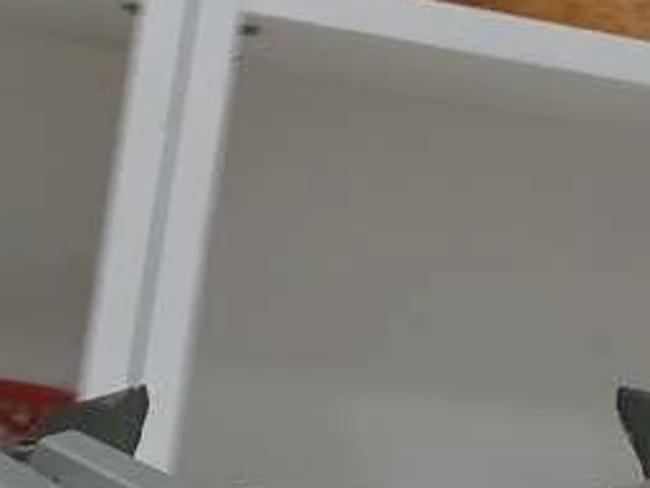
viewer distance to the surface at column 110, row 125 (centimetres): 60.6
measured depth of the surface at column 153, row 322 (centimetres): 38.5
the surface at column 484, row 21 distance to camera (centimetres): 39.1
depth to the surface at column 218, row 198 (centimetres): 62.2
